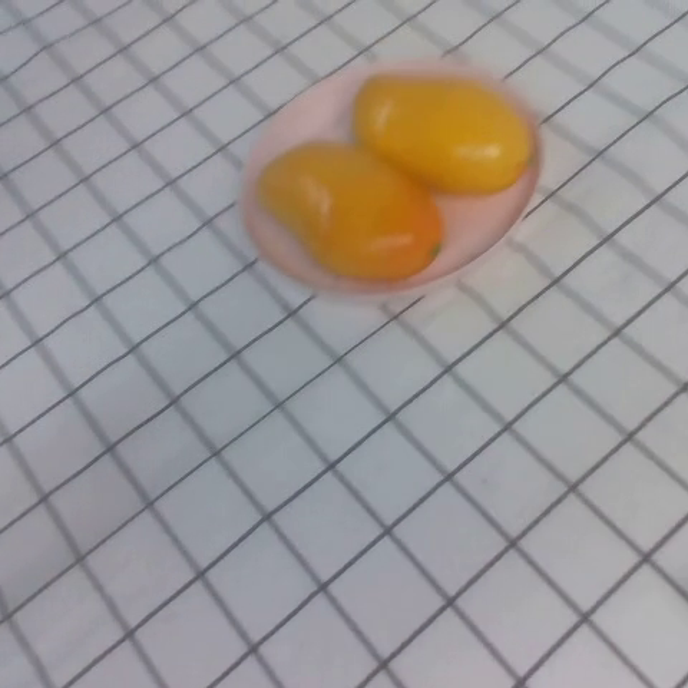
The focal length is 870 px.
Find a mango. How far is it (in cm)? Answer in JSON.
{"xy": [367, 222], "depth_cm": 45.5}
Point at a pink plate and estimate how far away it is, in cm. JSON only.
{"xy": [479, 221], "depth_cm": 51.4}
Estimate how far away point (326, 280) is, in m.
0.504
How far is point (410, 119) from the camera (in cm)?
49.3
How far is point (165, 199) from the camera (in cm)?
56.2
